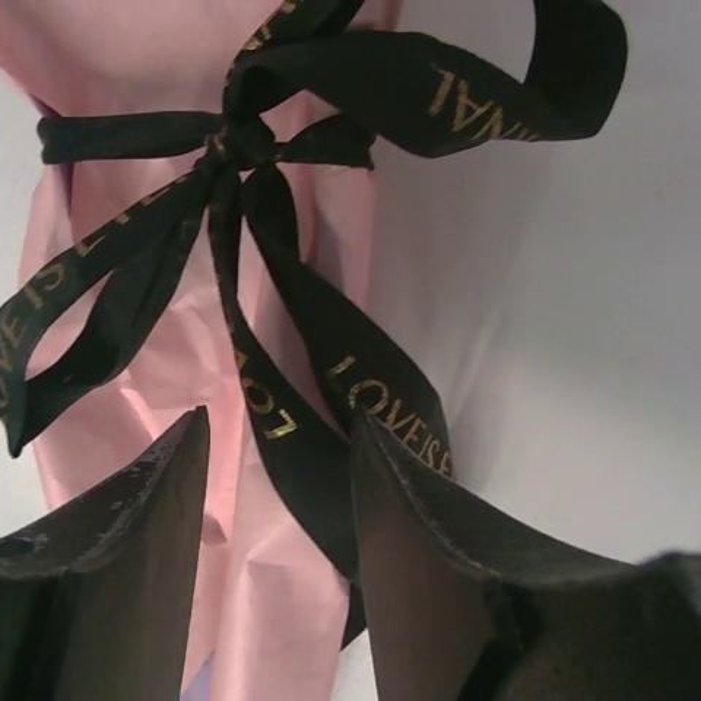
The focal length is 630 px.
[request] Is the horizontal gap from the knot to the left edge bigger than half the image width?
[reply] no
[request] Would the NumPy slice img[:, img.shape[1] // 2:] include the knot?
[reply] no
